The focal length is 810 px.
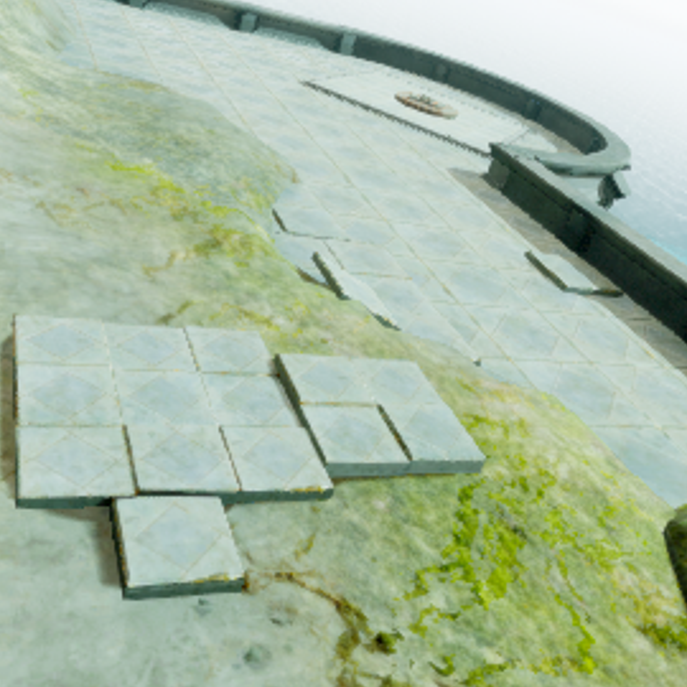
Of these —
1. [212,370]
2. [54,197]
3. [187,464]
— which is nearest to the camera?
[187,464]

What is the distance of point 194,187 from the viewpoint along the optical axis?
1195cm

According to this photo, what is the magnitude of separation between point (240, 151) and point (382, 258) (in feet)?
11.3

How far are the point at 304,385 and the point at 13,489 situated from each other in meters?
2.75

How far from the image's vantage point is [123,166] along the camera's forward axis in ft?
38.6

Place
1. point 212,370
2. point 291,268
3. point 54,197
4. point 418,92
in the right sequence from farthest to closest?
point 418,92
point 291,268
point 54,197
point 212,370

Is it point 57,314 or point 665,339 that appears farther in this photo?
point 665,339

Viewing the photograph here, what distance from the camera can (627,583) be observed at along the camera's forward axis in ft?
22.9

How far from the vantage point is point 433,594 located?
20.4ft

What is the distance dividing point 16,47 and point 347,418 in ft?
42.2

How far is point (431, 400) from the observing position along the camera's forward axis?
817 centimetres

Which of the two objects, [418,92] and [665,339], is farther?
[418,92]

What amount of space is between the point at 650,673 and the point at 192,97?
14.3 metres

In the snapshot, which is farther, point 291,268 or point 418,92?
point 418,92

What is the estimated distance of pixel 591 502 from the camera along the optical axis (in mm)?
7835

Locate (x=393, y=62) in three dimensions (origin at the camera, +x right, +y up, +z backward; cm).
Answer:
(182, 1039, -2909)

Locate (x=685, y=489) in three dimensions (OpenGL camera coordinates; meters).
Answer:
(4.01, -1.67, -9.74)

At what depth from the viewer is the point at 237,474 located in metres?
6.51

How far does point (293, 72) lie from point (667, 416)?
16.3 meters

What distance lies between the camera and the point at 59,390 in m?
6.74

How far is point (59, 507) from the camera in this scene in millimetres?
5841

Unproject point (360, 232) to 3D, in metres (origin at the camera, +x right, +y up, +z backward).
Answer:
(0.28, 1.94, -13.83)

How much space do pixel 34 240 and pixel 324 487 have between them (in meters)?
4.67
